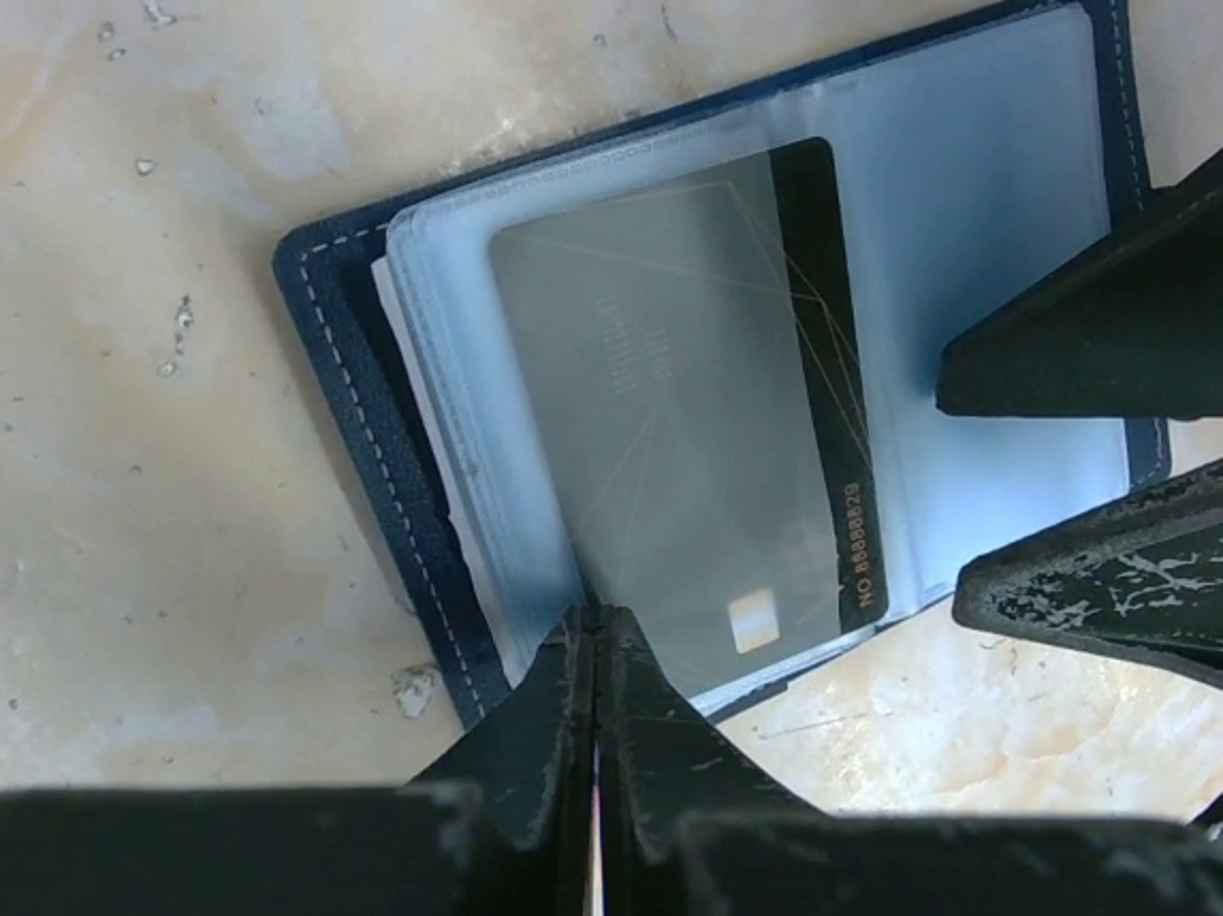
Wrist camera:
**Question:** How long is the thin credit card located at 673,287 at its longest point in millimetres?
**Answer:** 84 mm

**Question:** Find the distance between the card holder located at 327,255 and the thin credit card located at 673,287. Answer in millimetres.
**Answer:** 51 mm

